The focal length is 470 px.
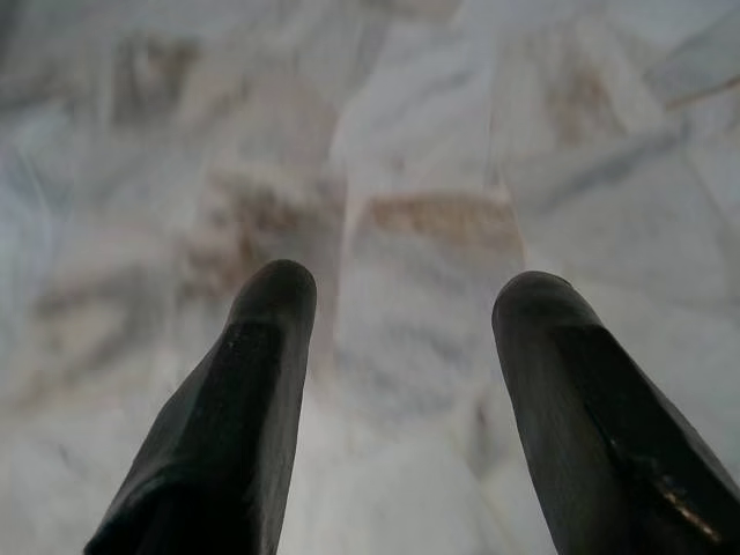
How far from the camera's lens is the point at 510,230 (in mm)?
827

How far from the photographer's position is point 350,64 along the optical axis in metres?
1.035

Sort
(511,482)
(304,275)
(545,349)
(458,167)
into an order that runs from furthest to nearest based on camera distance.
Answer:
(458,167) → (511,482) → (304,275) → (545,349)

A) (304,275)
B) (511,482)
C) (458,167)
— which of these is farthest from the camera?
(458,167)

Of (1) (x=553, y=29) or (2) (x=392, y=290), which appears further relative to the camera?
(1) (x=553, y=29)

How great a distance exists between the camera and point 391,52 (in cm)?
102.9

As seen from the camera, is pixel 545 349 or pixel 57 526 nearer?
pixel 545 349

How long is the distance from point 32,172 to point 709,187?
1.415m

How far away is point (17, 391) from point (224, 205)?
0.509 metres

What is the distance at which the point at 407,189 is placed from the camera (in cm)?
88.2

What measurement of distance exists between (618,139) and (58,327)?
1.112 m

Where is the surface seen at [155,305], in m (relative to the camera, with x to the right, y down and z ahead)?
(-0.406, 0.052, 0.877)

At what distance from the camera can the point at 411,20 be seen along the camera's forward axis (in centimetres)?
106.4

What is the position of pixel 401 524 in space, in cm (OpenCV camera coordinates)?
(4.0, 34.3, 65.4)

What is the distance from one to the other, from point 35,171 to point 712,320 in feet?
4.666

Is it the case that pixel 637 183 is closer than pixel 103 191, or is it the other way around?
pixel 637 183

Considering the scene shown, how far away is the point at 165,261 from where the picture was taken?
2.987 ft

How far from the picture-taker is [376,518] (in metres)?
0.663

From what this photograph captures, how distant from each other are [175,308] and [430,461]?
1.732 ft

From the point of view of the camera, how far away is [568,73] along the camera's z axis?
0.931 m

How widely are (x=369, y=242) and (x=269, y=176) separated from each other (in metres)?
0.262

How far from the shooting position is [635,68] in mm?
913

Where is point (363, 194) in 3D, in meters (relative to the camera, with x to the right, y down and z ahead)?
(-0.018, -0.157, 0.892)
